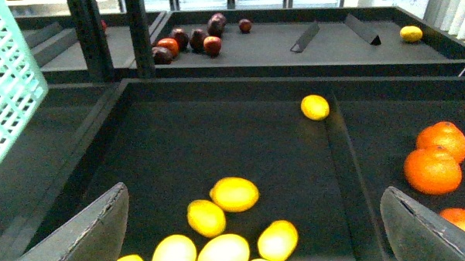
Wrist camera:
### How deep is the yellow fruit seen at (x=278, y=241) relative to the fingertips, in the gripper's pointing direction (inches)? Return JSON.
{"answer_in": 11}

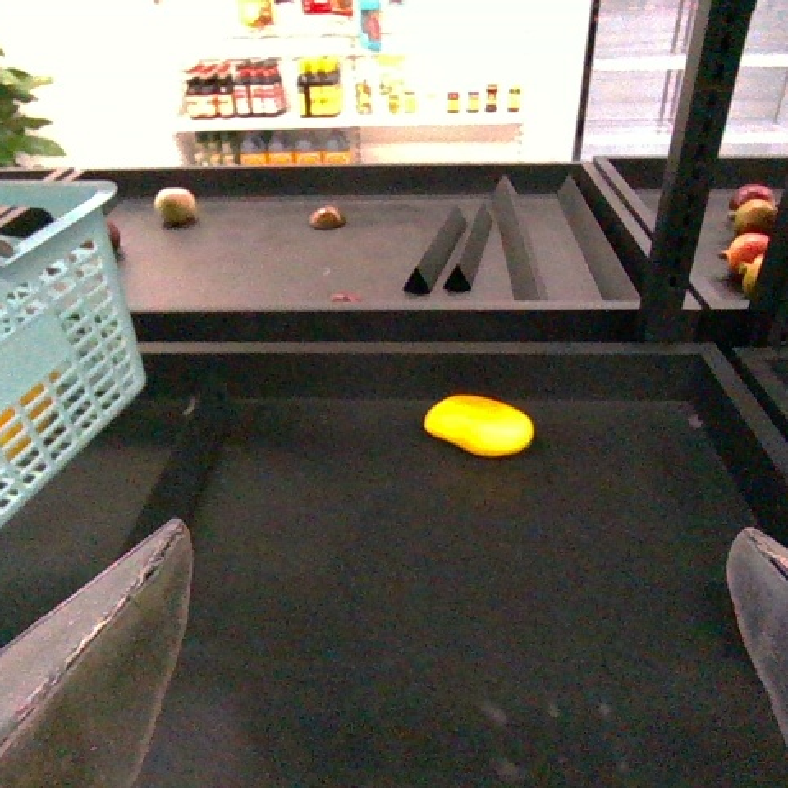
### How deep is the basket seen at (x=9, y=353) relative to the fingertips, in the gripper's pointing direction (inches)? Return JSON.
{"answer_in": 13}

